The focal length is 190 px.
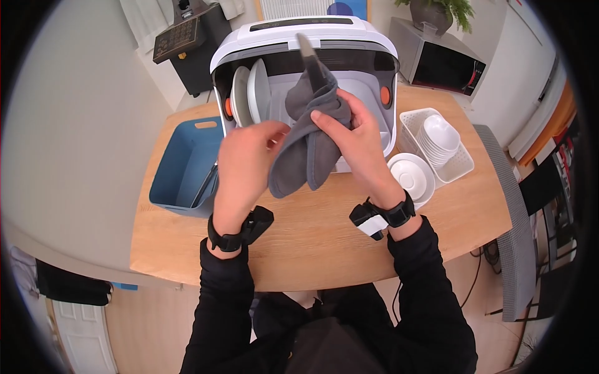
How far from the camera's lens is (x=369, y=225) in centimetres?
26.4

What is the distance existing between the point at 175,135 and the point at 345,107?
438 millimetres

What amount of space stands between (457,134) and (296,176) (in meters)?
0.401

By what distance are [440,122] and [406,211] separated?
27.7cm

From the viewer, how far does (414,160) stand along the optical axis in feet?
1.104

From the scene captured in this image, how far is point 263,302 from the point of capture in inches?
20.95

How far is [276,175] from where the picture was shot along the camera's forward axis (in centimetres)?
22.1

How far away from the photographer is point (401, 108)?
0.493 meters

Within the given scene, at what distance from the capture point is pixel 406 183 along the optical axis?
1.099 feet

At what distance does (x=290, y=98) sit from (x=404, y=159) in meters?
0.263

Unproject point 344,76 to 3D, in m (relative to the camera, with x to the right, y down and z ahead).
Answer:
(0.160, -0.322, 0.506)

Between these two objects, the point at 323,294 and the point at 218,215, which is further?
the point at 323,294

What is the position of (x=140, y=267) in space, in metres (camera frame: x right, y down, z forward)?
(-0.437, 0.244, 0.378)

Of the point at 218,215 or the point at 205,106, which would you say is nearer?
the point at 218,215

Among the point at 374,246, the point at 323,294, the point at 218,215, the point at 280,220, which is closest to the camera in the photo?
the point at 218,215

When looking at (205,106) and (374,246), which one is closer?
(374,246)

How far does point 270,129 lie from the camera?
226 mm

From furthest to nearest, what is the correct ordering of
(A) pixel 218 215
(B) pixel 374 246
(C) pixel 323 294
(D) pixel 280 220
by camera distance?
(C) pixel 323 294 > (D) pixel 280 220 > (B) pixel 374 246 > (A) pixel 218 215

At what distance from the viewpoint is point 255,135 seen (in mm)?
207

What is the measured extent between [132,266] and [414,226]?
0.710 m

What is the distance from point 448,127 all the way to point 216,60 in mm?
515

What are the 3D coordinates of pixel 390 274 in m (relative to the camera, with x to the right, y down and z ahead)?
(0.201, 0.190, 0.322)

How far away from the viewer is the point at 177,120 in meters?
0.607
